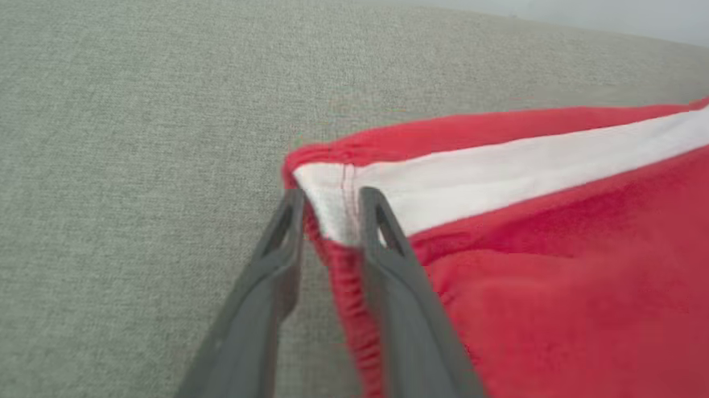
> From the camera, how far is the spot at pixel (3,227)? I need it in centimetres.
12.4
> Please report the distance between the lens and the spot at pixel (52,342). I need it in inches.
4.4
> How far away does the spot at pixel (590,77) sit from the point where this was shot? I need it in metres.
0.231
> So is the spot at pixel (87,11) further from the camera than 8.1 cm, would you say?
Yes
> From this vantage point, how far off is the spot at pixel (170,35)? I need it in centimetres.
18.7
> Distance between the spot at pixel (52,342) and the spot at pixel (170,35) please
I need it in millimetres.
147
